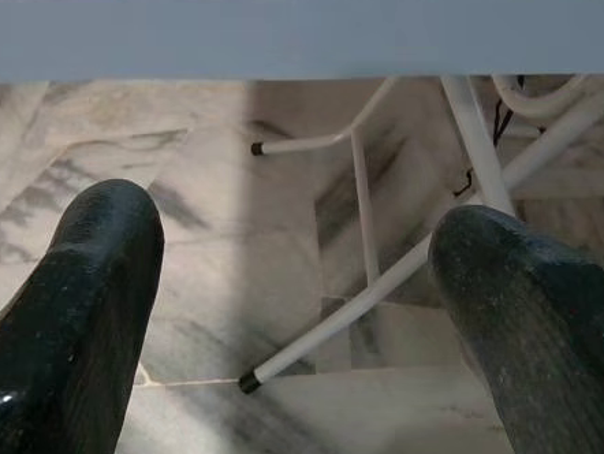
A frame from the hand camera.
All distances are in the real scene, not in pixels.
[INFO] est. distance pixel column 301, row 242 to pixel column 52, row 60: 77.9 cm
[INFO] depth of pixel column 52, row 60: 20.4 cm
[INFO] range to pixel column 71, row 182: 105.0 cm
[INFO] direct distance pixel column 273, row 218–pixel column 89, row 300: 92.2 cm
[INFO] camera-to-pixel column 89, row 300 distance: 7.9 cm
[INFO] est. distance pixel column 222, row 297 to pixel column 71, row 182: 39.9 cm
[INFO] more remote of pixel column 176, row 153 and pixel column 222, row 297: pixel column 176, row 153
